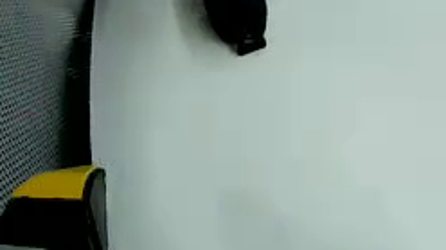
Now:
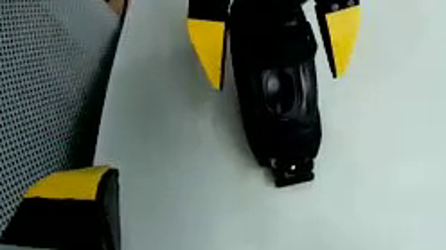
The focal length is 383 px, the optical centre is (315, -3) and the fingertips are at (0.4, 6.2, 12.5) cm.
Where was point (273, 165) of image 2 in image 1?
[233, 38]
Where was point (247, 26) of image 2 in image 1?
out of view
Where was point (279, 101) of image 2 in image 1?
out of view
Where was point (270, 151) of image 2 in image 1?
[229, 26]
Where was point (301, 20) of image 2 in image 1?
out of view
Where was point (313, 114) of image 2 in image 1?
out of view
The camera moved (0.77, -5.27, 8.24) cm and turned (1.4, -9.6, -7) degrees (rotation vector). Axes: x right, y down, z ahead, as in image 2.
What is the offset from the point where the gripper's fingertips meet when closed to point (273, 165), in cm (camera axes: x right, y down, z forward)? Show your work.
In image 1: (233, 38)
Lens distortion: too large to triangulate
Depth by eye ~ 20.6 cm
Right of the camera ~ -2.4 cm
Down from the camera ~ 9.8 cm
Offset = (right, down, depth) - fingertips = (-2.4, 9.8, 20.6) - (0.4, 6.2, 12.5) = (-2.8, 3.6, 8.1) cm
Is that point where the fingertips would close? no
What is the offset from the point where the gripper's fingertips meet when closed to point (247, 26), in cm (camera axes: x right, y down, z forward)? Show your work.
In image 1: out of view, so can't triangulate
Depth by eye ~ 20.0 cm
Right of the camera = (x - centre x) * depth / focal length = (247 - 315) * 20.0 / 383 = -3.6 cm
Down from the camera = (y - centre y) * depth / focal length = (26 - (-3)) * 20.0 / 383 = 1.5 cm
Offset = (right, down, depth) - fingertips = (-3.6, 1.5, 20.0) - (0.4, 6.2, 12.5) = (-4.0, -4.7, 7.5) cm
Is that point where the fingertips would close? no
